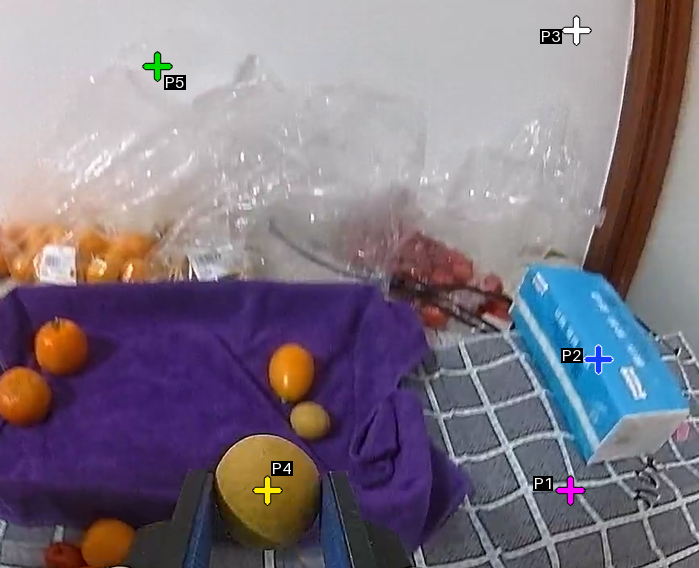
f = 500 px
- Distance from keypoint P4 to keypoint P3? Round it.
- 0.58 meters
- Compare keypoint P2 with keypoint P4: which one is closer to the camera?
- keypoint P4
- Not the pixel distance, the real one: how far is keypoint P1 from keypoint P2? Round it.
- 0.09 meters
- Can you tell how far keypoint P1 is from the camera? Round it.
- 0.28 meters
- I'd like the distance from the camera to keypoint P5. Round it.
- 0.44 meters
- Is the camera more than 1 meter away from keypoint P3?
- no
